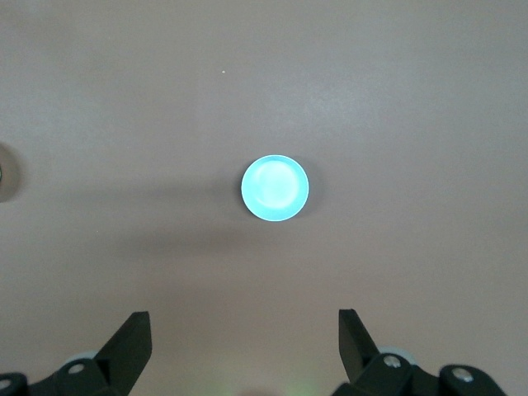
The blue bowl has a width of 12.4 centimetres.
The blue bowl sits 61.1 centimetres from the camera.
